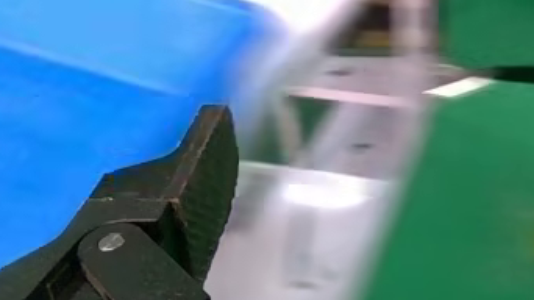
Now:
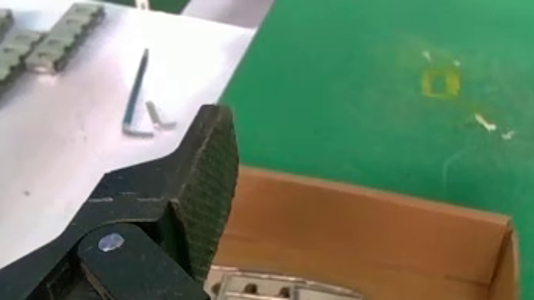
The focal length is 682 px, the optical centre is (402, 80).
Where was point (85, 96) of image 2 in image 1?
[259, 250]
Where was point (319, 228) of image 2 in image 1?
out of view
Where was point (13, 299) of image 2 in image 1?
on the gripper
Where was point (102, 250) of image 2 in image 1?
on the gripper
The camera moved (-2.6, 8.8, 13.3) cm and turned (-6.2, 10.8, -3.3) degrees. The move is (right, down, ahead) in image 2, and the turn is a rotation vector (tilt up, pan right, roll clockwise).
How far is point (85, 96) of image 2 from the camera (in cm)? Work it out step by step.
Same point in image 1: (259, 250)
Lens distortion: small
Corrected for the turn = (259, 250) rotated by (6.2, -10.8, 3.3) degrees = (114, 169)
Disparity in y = 169 - 96 = 73 px
Pixels from centre = 169 - 80 = 89 px
Depth = (focal length * move down - pixels from centre * move ahead) / disparity = (682 * 8.8 - 89 * 13.3) / 73 = (6001.6 - 1183.7) / 73 = 4817.9 / 73 = 66.0 cm
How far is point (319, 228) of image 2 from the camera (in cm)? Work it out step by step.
Same point in image 1: out of view, so can't triangulate
Depth ≈ 40.5 cm
